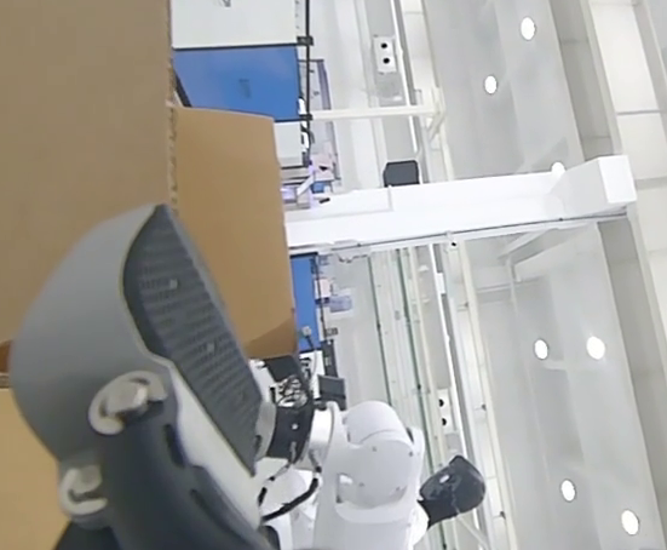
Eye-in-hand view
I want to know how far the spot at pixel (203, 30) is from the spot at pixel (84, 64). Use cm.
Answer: 415.1
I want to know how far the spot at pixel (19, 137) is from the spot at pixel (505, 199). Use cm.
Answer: 547.9
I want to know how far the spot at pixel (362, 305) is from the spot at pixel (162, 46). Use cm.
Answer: 732.7
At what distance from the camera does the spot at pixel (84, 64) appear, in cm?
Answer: 17.5
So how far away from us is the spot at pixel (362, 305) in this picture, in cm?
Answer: 746.1
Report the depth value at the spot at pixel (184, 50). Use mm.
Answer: 4220
